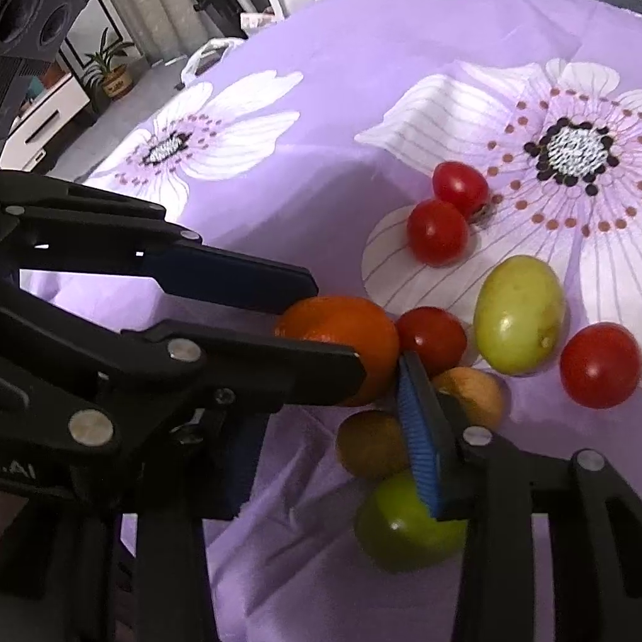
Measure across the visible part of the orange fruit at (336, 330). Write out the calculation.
Physical size ≈ 3.9 cm
Edges: (306, 299), (390, 384)
Size in pixels = √((390 - 306)² + (384 - 299)²) = 120 px
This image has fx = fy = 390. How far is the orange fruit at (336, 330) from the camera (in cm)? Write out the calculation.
Depth = focal length · physical size / size in pixels = 390 · 3.9 / 120 = 12.7 cm
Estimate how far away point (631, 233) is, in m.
0.144
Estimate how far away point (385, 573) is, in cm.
9.1
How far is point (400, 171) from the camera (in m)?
0.185
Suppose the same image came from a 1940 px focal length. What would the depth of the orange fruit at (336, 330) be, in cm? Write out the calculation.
Depth = focal length · physical size / size in pixels = 1940 · 3.9 / 120 = 63.0 cm
